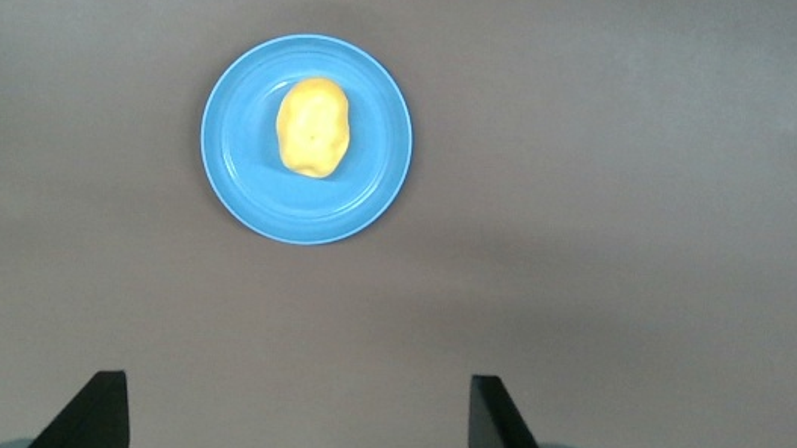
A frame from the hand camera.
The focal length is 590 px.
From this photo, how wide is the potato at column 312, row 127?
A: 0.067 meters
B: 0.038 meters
A
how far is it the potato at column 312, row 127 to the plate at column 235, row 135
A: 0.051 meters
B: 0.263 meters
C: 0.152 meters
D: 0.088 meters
D
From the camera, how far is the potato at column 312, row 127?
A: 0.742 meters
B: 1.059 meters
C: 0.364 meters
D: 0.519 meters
D
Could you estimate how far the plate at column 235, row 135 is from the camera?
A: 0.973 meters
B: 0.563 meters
B
